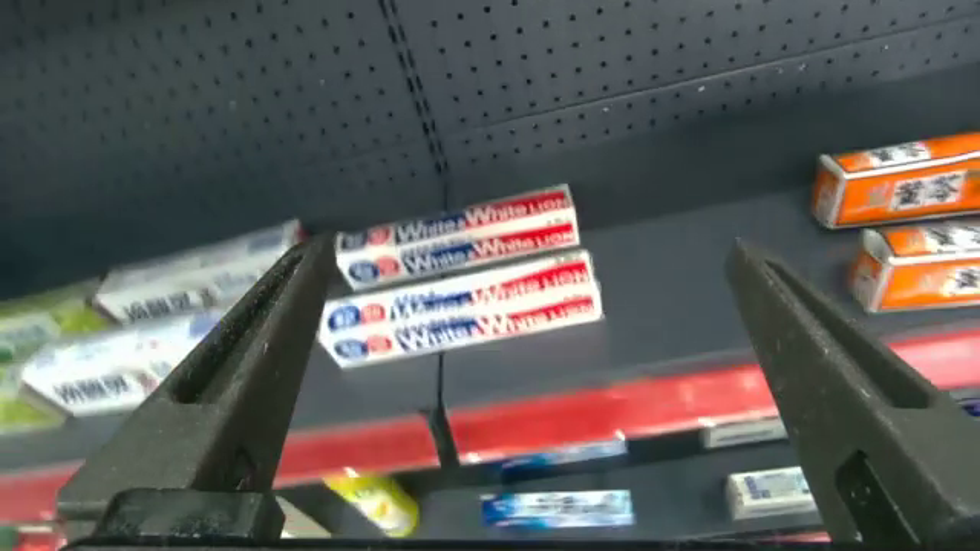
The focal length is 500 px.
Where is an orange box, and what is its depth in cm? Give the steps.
Pixel: (916, 265)
Edge pixels: (913, 226), (918, 309)
Apparent size = √((918 − 913)² + (309 − 226)²) = 83 px
Real size ≈ 5.4 cm
Depth = focal length × real size ÷ apparent size = 500 × 5.4 ÷ 83 = 32.5 cm
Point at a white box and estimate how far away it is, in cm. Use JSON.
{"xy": [199, 277], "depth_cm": 45.3}
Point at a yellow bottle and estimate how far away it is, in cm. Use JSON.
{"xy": [375, 495], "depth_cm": 65.3}
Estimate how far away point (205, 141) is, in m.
0.503
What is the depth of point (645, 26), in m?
0.455
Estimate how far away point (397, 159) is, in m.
0.538
